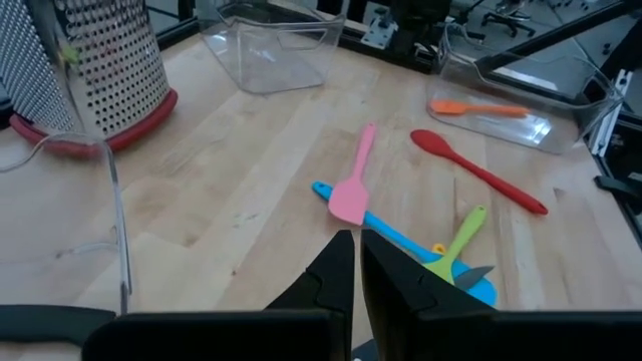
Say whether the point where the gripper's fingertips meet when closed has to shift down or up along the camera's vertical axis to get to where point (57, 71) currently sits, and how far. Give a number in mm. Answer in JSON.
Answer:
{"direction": "up", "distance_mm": 114}

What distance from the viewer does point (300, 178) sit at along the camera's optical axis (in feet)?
1.20

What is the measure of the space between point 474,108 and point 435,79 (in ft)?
0.30

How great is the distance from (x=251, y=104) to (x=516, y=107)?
47.0cm

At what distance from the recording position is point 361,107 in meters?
0.50

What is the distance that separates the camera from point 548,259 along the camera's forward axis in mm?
345

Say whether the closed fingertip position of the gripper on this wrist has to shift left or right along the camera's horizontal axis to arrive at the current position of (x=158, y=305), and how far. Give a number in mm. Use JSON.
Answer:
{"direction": "left", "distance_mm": 133}

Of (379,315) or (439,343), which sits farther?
(379,315)

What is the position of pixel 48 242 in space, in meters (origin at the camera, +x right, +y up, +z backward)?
(-0.223, -0.047, -0.260)

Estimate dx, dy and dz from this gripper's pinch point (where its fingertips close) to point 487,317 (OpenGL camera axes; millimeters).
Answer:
(8, 4, 73)

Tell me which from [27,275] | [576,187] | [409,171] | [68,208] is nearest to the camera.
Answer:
[27,275]

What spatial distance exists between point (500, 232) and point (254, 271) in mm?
272

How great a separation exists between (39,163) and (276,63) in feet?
0.98

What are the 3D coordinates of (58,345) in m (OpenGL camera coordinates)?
(-0.173, -0.105, -0.211)

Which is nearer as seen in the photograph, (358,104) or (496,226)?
(496,226)

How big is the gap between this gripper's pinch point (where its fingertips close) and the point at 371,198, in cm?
25.9

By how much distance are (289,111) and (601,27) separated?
0.55 m

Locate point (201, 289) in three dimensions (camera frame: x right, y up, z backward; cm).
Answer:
(-9.7, -8.3, -25.5)

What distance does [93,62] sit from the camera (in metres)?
0.29

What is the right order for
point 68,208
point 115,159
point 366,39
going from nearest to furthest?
point 68,208 < point 115,159 < point 366,39

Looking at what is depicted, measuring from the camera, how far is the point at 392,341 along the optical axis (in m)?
0.07

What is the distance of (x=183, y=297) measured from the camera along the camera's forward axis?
0.25 meters

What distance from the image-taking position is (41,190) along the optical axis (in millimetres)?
294

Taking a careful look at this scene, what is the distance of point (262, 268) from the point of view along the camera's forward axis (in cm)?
27.9

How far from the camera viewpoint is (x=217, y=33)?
553 mm

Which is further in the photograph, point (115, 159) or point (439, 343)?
point (115, 159)

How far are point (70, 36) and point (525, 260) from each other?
47.0 centimetres
